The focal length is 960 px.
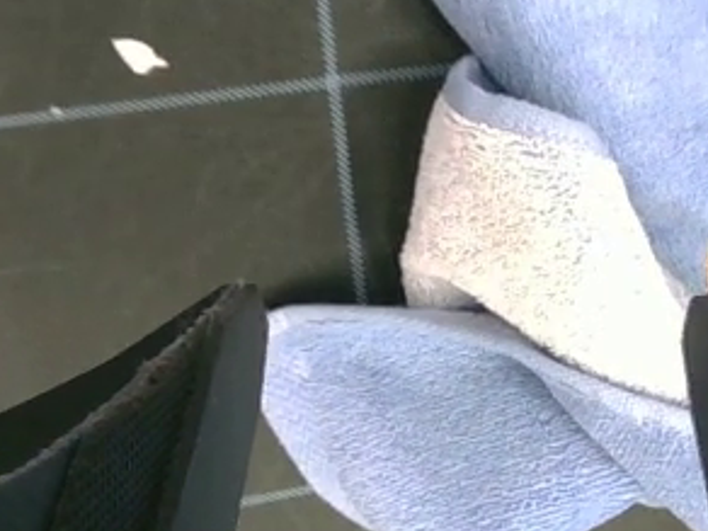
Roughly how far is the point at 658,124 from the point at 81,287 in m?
0.15

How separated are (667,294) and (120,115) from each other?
0.14m

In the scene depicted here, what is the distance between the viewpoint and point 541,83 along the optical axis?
0.22 metres

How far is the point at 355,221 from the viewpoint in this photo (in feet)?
0.82

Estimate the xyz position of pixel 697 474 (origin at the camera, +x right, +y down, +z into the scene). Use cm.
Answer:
(8.2, 5.0, 22.1)

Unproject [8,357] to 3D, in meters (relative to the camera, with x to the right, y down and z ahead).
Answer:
(-0.085, 0.022, 0.252)

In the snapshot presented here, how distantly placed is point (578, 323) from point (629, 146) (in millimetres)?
46

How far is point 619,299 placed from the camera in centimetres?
20.7

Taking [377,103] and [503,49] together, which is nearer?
[503,49]

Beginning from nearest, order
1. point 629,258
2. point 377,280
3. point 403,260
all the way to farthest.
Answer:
point 629,258 → point 403,260 → point 377,280

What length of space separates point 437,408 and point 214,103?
9.4 cm

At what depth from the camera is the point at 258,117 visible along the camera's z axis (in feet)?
0.80

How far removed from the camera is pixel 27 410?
0.345 feet

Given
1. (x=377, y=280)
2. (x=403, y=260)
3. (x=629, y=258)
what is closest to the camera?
(x=629, y=258)

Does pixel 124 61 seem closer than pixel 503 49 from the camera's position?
No

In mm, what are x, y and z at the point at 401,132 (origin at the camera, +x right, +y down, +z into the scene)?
(13, -35, 247)

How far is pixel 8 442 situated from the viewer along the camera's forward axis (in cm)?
9.6

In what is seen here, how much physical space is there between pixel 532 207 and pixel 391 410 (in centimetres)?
6.6

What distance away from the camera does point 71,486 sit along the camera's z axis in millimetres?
90

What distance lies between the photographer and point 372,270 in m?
0.25

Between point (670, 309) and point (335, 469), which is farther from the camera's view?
point (335, 469)

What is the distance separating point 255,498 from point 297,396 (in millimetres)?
39

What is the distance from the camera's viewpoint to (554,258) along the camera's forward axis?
0.21 meters
